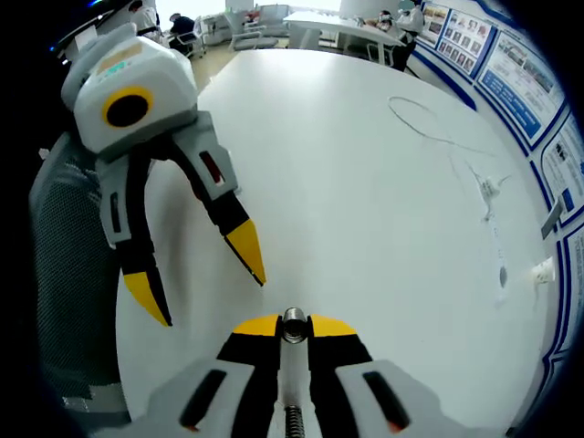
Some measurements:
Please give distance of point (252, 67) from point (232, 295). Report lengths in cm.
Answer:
The distance is about 50.8 cm.
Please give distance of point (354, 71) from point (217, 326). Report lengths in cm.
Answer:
The distance is about 60.0 cm.
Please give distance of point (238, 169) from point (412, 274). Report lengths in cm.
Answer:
The distance is about 24.0 cm.
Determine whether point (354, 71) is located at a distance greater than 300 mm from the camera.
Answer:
Yes.
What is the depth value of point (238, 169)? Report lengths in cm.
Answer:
It's about 22.2 cm away.
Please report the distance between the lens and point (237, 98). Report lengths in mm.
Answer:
About 290 mm.
